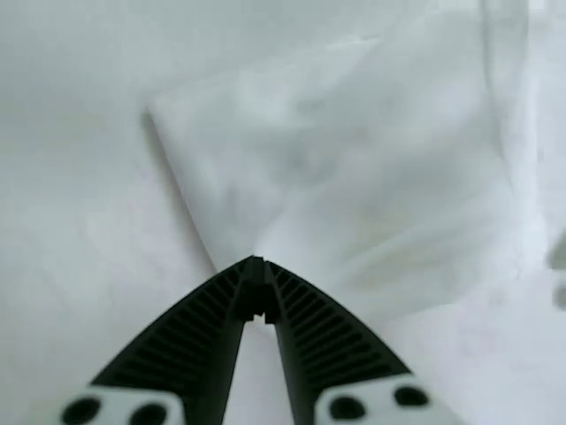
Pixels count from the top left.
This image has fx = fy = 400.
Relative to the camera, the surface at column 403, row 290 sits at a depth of 22.8 centimeters.
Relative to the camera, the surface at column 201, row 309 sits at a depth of 10.5 centimeters.
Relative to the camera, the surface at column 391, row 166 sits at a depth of 21.4 centimeters.
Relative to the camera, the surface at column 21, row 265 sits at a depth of 20.9 centimeters.
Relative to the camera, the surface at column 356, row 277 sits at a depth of 22.4 centimeters.
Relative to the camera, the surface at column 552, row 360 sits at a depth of 24.5 centimeters.
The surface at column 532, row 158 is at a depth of 21.9 centimeters.
